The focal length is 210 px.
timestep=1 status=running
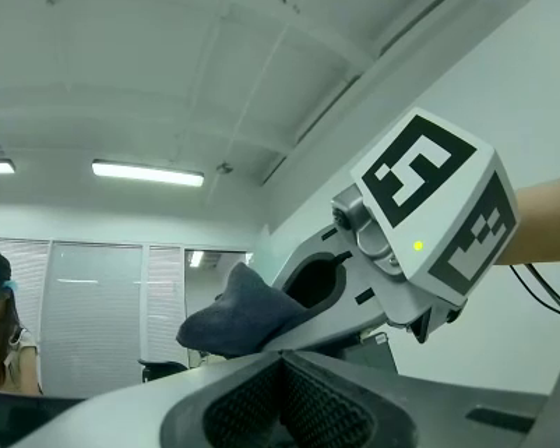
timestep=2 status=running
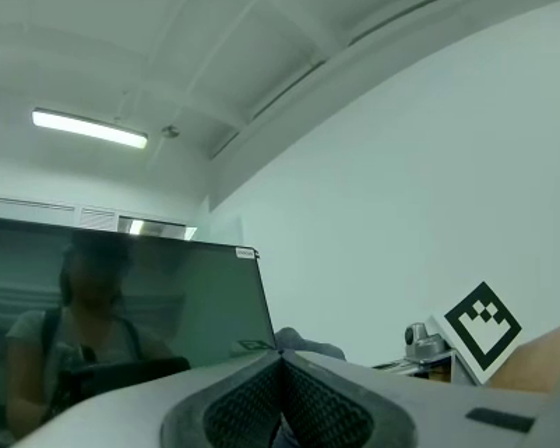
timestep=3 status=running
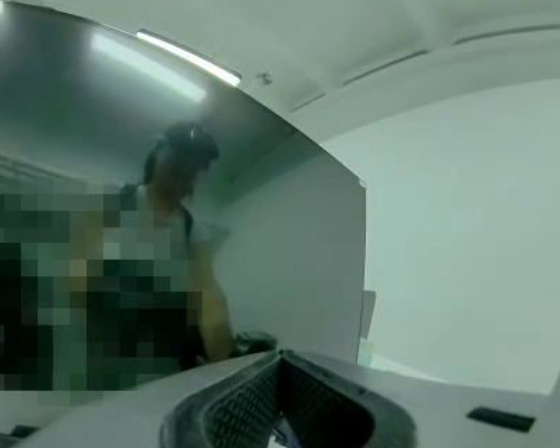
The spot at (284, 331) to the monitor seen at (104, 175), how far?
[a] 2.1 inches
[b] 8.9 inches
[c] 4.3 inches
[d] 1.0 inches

b

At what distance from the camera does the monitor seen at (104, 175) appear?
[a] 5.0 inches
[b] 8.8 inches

a

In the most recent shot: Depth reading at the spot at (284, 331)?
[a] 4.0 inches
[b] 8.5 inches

b

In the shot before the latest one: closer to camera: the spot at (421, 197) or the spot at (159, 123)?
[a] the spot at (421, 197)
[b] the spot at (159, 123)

a

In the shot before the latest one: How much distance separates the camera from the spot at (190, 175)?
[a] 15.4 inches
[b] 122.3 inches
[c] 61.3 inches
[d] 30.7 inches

b

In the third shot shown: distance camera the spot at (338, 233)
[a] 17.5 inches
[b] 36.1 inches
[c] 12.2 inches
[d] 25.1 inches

c

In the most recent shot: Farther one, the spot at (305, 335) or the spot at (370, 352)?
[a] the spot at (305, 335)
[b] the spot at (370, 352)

b

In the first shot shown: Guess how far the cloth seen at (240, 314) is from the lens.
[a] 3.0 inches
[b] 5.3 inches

b

